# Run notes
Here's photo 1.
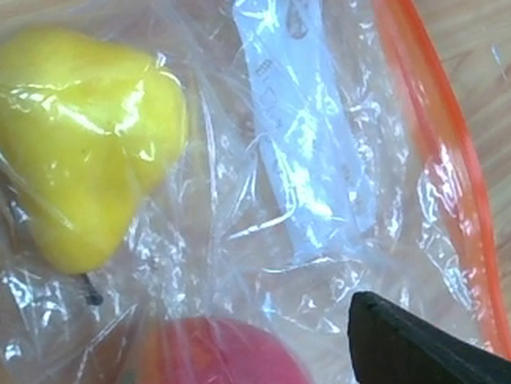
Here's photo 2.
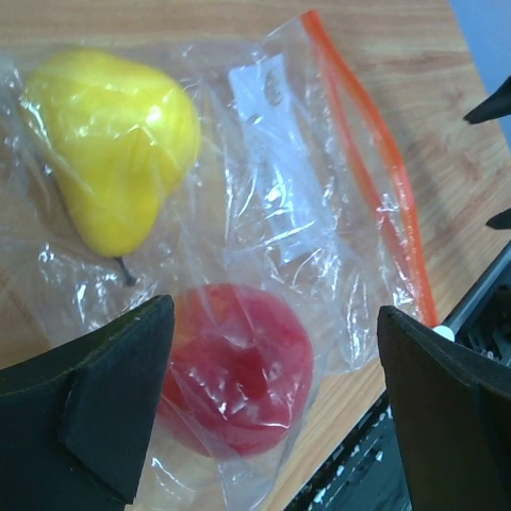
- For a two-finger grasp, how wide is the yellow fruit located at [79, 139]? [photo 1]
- 7 centimetres wide.
